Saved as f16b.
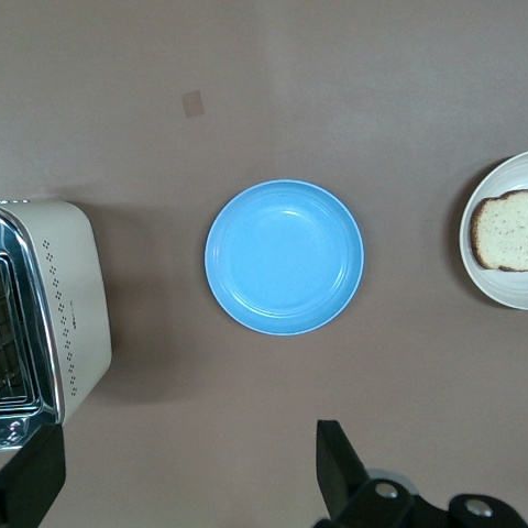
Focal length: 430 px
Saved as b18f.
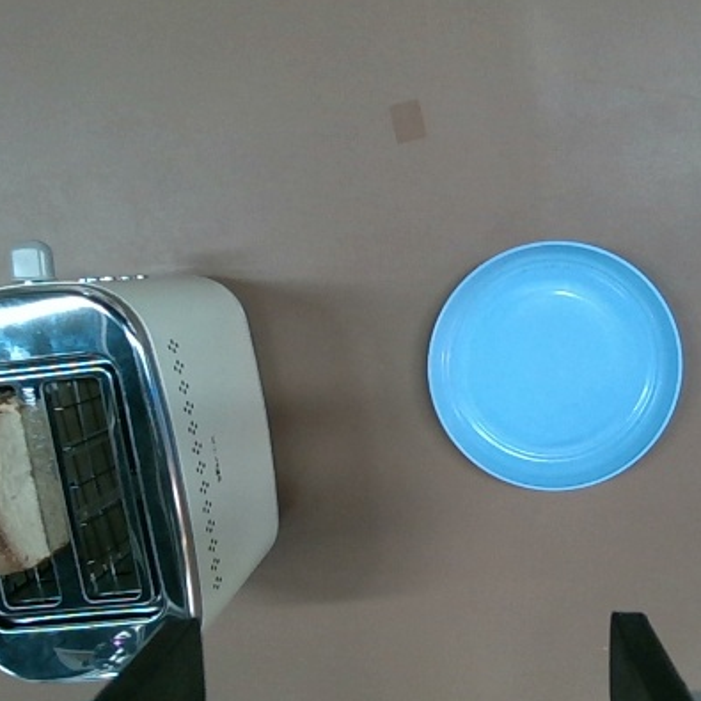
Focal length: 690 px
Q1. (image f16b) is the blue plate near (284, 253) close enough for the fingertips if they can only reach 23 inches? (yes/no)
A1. Yes

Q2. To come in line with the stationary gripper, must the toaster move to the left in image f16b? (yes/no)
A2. No

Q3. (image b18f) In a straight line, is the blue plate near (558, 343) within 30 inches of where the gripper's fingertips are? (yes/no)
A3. Yes

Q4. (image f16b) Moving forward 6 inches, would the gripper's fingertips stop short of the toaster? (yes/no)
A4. Yes

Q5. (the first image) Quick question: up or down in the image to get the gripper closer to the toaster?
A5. Up

